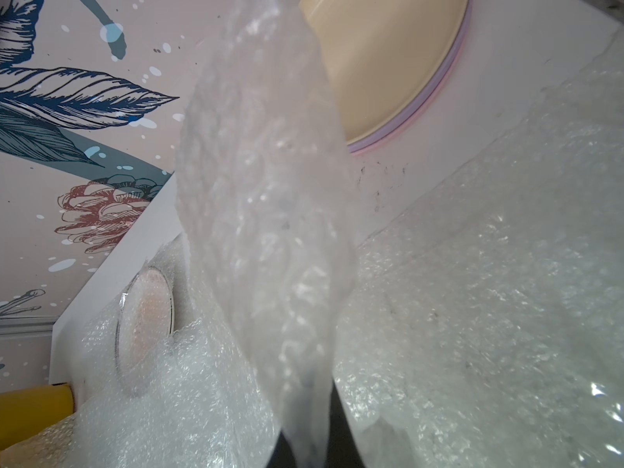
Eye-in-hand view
Query: Say the depth of pixel 110,396. (Unit: mm) No need to be exact. Digits only.
Result: 467
Query: What's the depth to the lilac plate at 394,70 (mm)? No need to be exact. Digits only.
Result: 221
Query: From the camera, how far is pixel 151,54 (mm)? No need to be exact. Digits only.
Result: 373
Query: In this image, which is closer: pixel 31,174 or pixel 578,319?
Result: pixel 578,319
Query: Guess how far pixel 386,204 is from the lens. (Unit: mm) No need to be exact. Digits only.
Result: 234
